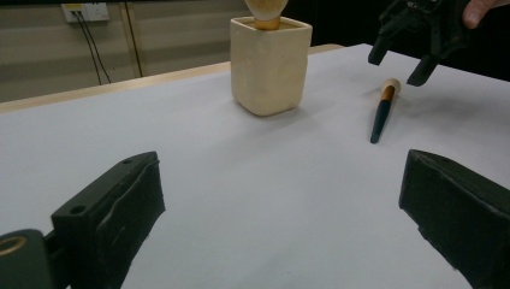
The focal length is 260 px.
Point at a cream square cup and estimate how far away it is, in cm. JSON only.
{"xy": [268, 52], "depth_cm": 29.1}
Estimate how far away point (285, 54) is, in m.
0.303
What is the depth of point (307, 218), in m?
0.213
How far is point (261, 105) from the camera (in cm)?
33.0
